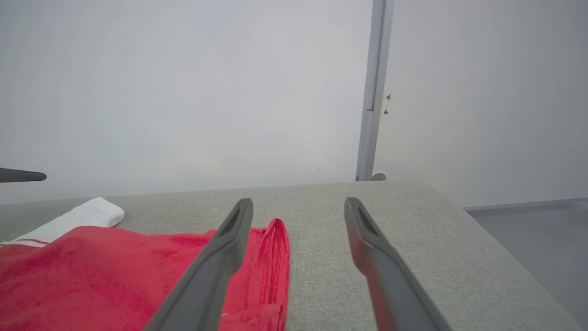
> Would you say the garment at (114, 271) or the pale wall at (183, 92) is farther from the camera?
The pale wall.
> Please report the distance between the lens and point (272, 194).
Approximately 39.7 centimeters.
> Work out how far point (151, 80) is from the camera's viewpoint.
Approximately 46.9 centimeters.
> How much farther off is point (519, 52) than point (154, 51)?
Approximately 8.5 centimeters.
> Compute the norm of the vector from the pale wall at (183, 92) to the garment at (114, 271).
Approximately 37.6 centimeters.
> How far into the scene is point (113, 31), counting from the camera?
Approximately 41.6 centimeters.
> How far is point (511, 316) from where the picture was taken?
Approximately 19.8 centimeters.
